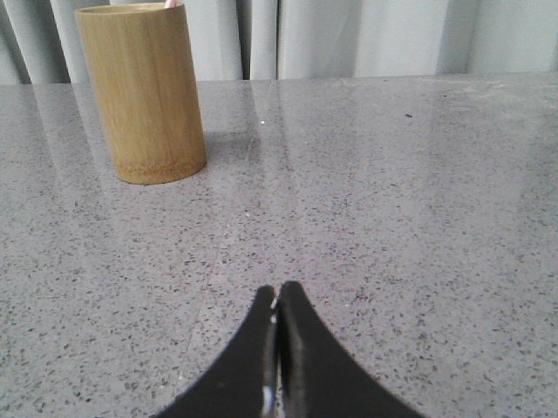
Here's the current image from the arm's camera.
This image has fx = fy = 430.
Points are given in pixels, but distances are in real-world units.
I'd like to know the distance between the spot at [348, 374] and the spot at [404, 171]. 30.1 centimeters
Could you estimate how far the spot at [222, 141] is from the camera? 43.0 centimeters
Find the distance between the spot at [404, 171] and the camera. 35.4 centimeters
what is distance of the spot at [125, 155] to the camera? 33.7 centimeters
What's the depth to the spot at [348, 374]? 7.2 centimeters
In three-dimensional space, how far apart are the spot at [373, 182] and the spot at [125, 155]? 19.5 centimeters
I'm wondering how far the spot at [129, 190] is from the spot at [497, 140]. 33.2 centimeters
